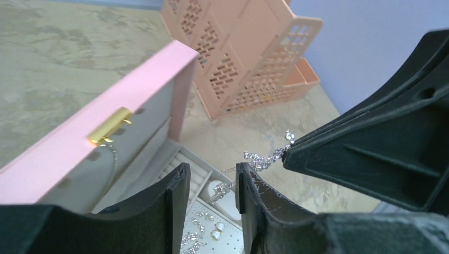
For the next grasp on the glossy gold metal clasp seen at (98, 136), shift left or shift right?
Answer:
left
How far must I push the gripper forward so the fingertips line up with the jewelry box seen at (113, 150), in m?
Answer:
0.045 m
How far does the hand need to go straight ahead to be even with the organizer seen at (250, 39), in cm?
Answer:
26.6 cm
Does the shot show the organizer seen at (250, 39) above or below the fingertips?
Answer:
above
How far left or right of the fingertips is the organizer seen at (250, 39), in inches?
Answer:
right by 1.7 in
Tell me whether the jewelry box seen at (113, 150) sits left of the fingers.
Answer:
yes
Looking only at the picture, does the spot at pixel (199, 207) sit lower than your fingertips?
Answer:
yes
